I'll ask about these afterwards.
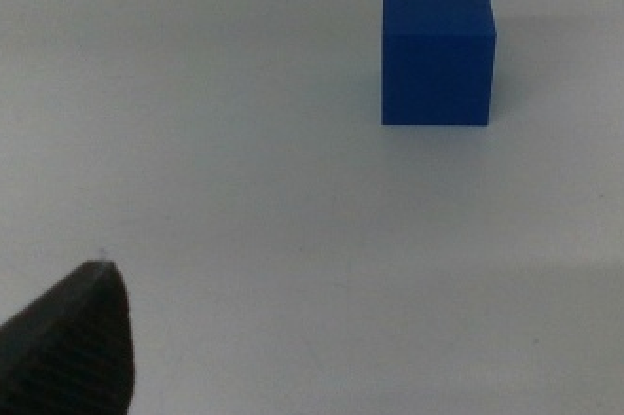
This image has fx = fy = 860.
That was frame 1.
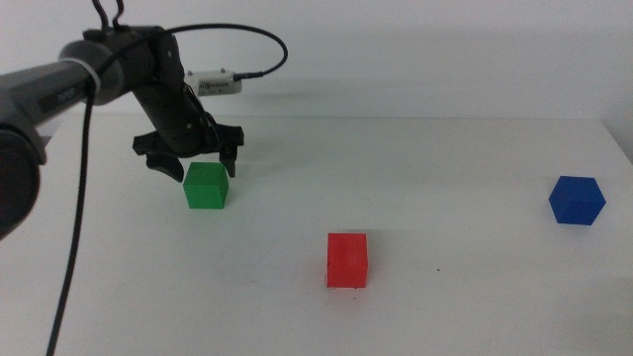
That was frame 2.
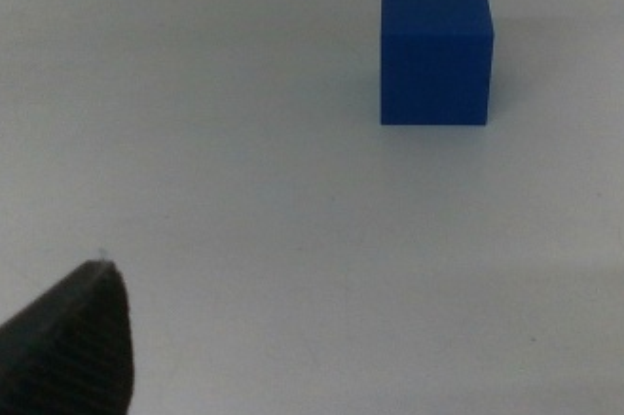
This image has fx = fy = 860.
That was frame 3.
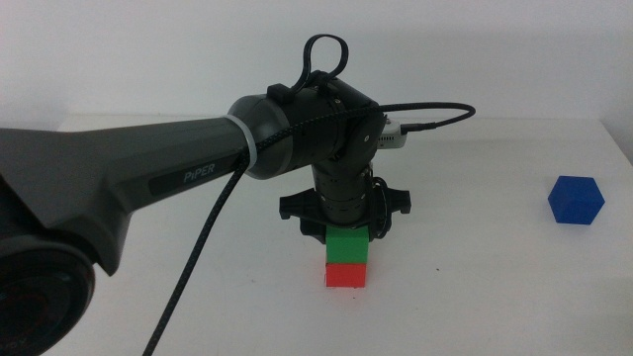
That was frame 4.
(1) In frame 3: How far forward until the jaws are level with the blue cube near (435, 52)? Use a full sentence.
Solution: For the fingertips to be even with the blue cube near (435, 52), the arm must advance 10.0 in.
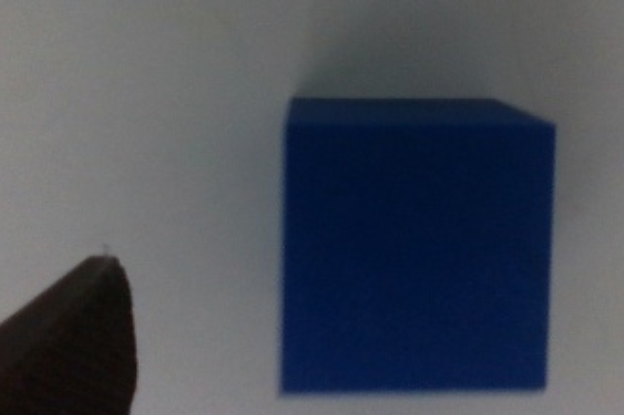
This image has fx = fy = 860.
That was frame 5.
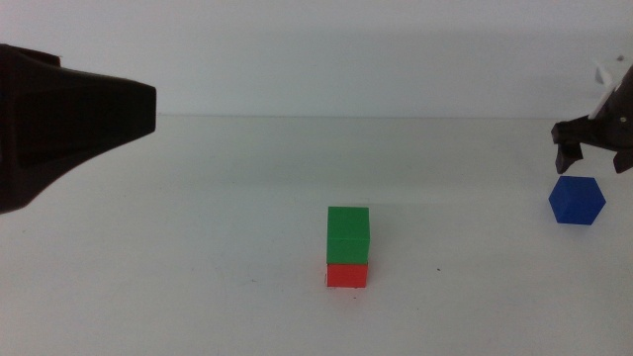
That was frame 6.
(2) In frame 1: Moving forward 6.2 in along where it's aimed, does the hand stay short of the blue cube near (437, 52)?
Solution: Yes
